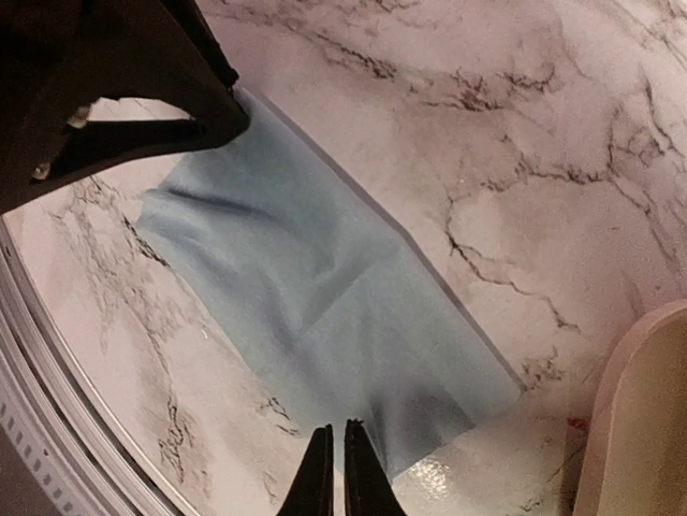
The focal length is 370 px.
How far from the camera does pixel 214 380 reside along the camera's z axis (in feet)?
0.409

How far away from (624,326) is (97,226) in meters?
0.204

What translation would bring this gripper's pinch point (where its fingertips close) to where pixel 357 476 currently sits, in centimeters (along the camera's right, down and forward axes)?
(0.4, -0.6, -2.5)

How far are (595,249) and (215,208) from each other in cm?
12.6

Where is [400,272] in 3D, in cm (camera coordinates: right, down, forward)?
(2.0, 0.5, 11.0)

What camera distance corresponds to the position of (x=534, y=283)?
103mm

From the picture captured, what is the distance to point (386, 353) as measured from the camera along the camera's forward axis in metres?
0.112

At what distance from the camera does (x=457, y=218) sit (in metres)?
0.107

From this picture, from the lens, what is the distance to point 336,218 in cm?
11.3

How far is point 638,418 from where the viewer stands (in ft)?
0.307

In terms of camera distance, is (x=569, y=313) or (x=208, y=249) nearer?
(x=569, y=313)

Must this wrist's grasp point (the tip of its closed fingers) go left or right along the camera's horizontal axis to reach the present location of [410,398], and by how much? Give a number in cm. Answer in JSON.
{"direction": "right", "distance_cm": 2.3}

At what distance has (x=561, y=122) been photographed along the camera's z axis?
99 mm

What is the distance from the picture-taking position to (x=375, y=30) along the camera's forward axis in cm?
11.0

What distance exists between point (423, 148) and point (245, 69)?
0.069 metres

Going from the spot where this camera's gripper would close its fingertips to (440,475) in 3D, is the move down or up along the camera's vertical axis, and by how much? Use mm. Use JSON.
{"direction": "down", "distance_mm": 24}

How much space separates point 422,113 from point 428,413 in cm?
9.5

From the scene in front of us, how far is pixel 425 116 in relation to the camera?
0.108m

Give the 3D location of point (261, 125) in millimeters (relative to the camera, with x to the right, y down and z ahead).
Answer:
(-25, -44, 118)

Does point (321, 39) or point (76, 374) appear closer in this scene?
point (321, 39)

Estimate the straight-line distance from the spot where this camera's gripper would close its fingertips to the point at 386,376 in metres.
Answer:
0.028

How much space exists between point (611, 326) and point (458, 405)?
5.8cm

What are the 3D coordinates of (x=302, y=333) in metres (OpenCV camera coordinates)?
(-0.010, 0.025, 0.117)

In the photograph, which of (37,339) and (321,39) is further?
(37,339)

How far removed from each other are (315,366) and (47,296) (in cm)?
13.7
